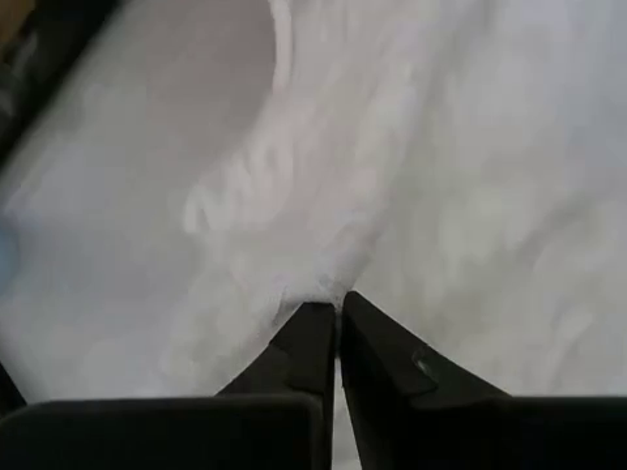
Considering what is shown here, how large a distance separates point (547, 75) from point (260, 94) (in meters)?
0.14

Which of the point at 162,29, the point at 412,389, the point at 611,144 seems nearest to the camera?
the point at 412,389

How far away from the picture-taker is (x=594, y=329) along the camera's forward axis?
17.8cm

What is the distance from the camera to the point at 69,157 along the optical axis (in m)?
0.27

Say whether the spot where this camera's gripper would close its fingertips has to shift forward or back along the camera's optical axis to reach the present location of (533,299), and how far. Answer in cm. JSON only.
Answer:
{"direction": "forward", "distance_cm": 7.6}

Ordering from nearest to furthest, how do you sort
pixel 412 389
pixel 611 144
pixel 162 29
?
pixel 412 389
pixel 611 144
pixel 162 29

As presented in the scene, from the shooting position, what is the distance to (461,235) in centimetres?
19.6

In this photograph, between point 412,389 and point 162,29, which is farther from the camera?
point 162,29

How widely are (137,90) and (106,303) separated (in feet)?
0.43

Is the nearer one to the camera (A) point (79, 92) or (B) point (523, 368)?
(B) point (523, 368)

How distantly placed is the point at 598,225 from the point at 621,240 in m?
0.01

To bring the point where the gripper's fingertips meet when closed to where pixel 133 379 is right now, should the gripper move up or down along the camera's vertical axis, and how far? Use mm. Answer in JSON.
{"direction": "down", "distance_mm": 62}

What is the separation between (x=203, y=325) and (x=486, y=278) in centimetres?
14.5

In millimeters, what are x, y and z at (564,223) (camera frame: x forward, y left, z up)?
(185, -108, 5)

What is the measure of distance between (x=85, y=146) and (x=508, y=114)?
0.24 meters

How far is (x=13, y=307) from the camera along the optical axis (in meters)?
0.27

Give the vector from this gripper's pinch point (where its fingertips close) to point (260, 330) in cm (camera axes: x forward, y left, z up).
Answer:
(10.8, 3.3, -2.9)

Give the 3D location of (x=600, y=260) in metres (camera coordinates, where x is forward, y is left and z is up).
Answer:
(0.180, -0.120, -0.011)

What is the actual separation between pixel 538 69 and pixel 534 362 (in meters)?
0.13

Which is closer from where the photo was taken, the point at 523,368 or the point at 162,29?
the point at 523,368

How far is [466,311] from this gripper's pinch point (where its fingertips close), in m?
0.11

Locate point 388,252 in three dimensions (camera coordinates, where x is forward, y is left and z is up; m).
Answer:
(0.207, -0.036, -0.009)

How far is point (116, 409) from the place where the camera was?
3.4 cm

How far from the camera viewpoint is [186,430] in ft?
0.11

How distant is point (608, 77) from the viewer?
186 mm

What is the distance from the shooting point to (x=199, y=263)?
0.762 ft

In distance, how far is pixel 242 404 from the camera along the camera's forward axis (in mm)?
35
